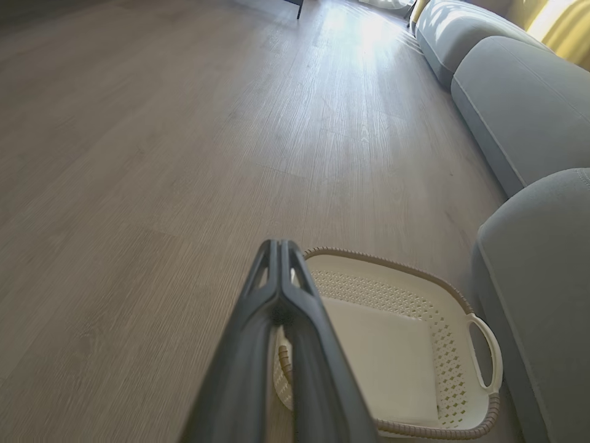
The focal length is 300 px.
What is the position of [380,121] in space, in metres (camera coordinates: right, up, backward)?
(0.352, 0.414, -1.237)

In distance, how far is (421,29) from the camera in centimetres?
221.2

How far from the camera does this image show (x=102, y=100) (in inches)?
34.73

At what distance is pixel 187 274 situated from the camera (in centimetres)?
56.9

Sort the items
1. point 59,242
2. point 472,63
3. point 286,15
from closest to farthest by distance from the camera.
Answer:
point 59,242 < point 472,63 < point 286,15

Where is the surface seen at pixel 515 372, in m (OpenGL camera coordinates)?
(0.370, -0.254, -0.506)

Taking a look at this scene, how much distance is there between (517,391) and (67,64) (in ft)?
4.91

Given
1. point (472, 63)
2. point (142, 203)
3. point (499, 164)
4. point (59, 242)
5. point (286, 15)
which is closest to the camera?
point (59, 242)

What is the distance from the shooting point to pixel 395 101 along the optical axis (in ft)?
4.70

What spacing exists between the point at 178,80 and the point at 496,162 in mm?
1207

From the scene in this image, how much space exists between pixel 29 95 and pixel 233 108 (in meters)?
0.60

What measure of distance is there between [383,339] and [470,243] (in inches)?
18.93

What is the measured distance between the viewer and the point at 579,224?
0.47 meters

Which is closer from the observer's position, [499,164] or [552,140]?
[552,140]

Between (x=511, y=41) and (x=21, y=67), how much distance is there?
75.66 inches

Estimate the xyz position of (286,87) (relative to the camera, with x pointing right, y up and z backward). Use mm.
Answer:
(-38, 564, -1245)

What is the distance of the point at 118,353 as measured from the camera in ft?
1.48

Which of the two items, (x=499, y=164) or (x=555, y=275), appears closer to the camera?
(x=555, y=275)

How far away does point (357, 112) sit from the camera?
1244mm

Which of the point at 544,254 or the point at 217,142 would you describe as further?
the point at 217,142

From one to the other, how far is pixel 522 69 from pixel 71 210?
1.50 metres

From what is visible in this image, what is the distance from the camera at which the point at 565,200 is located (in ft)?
1.65

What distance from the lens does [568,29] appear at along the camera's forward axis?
158.7 centimetres
